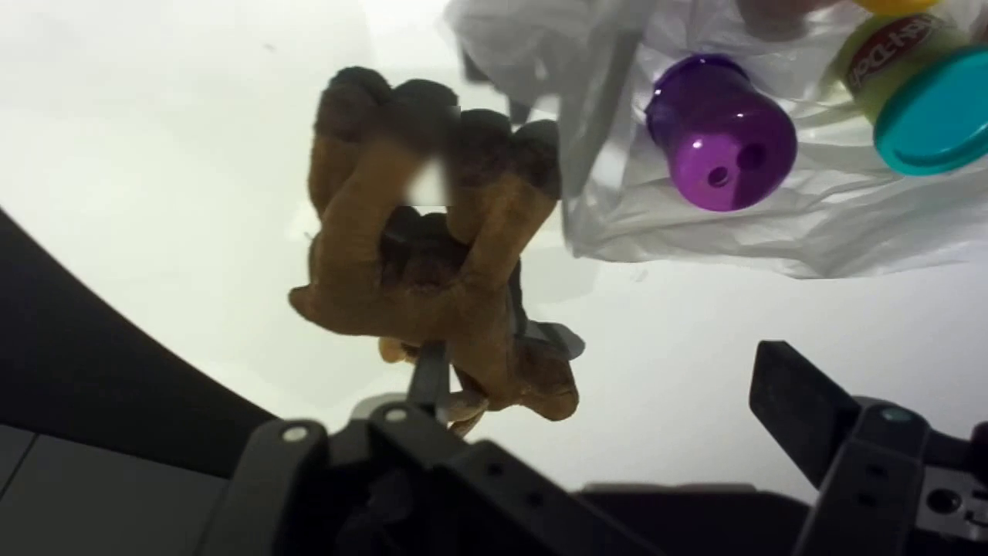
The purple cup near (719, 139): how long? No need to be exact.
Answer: ~3 inches
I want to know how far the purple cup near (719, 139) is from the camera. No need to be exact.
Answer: ~8 inches
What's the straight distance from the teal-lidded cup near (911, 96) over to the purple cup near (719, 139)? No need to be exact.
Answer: ~3 inches
